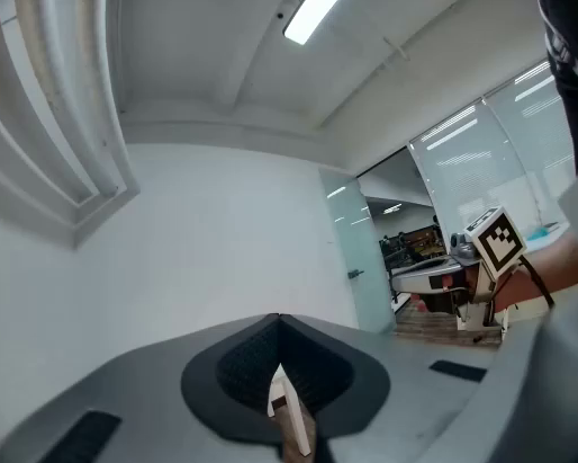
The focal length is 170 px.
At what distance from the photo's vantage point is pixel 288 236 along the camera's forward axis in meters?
1.68

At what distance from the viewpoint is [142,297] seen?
0.90 meters

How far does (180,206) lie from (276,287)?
1.07 meters

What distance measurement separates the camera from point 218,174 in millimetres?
1464

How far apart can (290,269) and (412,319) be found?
225.8cm

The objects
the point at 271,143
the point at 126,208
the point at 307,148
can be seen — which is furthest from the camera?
the point at 307,148

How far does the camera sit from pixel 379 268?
222.8 centimetres

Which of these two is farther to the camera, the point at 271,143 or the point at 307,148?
the point at 307,148

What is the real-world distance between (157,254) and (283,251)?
1.07 meters

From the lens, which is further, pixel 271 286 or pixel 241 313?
pixel 271 286

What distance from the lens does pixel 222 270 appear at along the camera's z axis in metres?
1.26

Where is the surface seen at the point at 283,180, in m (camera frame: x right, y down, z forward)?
(-0.054, -0.568, 1.850)

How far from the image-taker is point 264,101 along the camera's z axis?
2.14m

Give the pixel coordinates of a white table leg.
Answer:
(297, 418)

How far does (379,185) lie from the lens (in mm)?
3486

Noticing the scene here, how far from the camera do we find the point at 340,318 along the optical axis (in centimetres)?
174.7

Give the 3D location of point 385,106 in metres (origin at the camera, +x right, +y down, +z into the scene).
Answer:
(1.451, -1.857, 2.020)

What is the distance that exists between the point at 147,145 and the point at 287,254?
5.456ft
